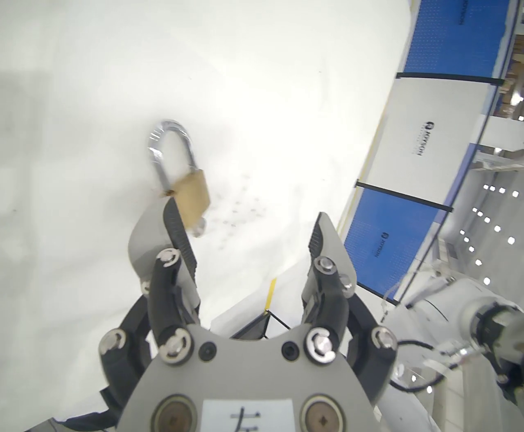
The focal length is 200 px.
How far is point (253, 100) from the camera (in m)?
0.18
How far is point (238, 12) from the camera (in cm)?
13.4
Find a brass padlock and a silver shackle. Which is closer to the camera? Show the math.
Brass padlock: pixel (190, 192), depth ≈ 15.7 cm
Silver shackle: pixel (164, 126), depth ≈ 13.2 cm
Comparison: 13.2 < 15.7
Closer: silver shackle
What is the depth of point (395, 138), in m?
2.57
